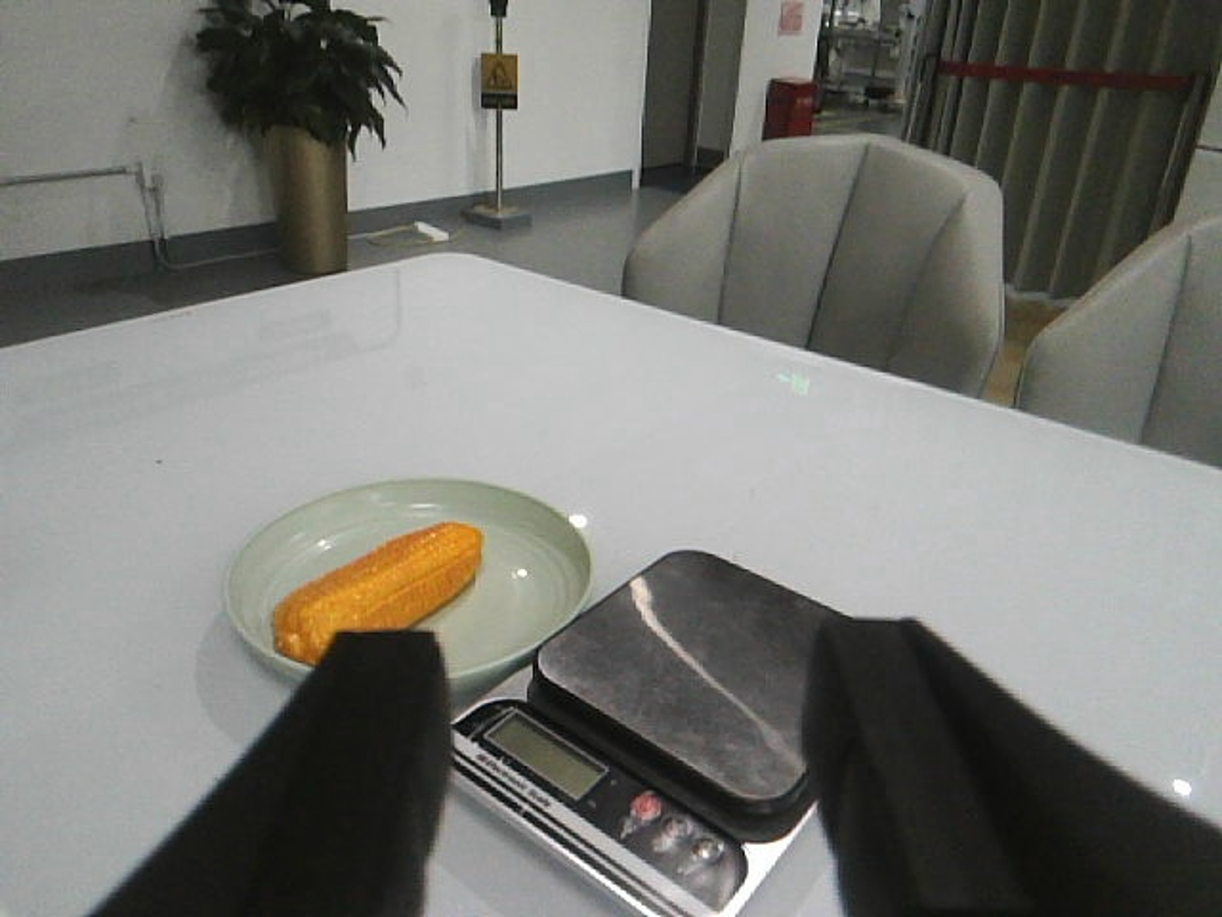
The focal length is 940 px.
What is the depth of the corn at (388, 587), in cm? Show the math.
Real span ≈ 12.6 cm
Edge pixels: (275, 646), (481, 541)
Span in the image = √((481 − 275)² + (646 − 541)²) = 231 px
Depth = focal length × real span / span in the image = 940 × 12.6 / 231 = 51.3 cm
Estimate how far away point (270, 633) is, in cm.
48.4
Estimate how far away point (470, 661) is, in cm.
47.8
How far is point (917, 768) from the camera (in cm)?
9.0
